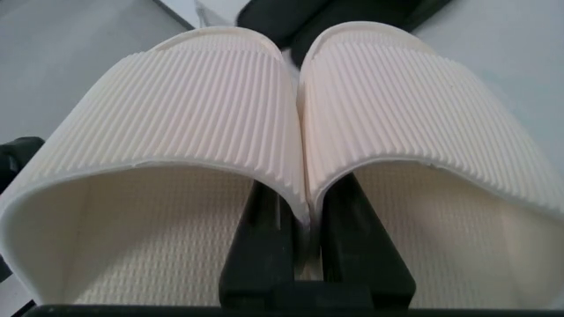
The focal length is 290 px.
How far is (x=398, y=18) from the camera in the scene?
0.302 meters

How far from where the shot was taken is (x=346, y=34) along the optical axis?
0.160 metres

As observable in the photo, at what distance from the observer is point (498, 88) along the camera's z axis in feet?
0.935

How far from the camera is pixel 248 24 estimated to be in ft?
1.087

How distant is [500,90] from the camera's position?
0.933 feet
